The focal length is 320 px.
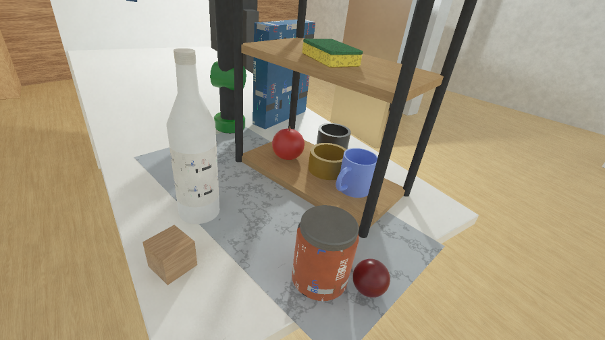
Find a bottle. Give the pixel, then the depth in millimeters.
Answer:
(192, 146), 503 millimeters

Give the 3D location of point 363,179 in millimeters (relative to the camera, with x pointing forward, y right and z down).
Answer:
(658, 127, 20)

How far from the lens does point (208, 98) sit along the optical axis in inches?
44.18

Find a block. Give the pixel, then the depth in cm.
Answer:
(170, 253), 45.9 cm

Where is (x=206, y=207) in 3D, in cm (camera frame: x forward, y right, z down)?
(57.7, -17.5, 6.8)

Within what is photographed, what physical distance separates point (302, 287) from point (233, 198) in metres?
0.266

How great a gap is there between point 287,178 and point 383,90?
31.9cm

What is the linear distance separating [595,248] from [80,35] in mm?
2715

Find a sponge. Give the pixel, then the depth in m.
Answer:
(332,52), 0.540 m

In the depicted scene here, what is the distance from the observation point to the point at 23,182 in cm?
161.6

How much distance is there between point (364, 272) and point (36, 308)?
1202mm

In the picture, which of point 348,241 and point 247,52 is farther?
point 247,52

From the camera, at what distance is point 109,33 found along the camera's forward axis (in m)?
1.502

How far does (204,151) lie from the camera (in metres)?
0.518

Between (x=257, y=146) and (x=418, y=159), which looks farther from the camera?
(x=257, y=146)

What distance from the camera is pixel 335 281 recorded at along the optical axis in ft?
1.483

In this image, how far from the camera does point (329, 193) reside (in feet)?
2.249

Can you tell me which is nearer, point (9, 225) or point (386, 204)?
point (386, 204)

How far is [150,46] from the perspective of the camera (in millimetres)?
1624

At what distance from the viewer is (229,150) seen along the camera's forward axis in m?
0.828
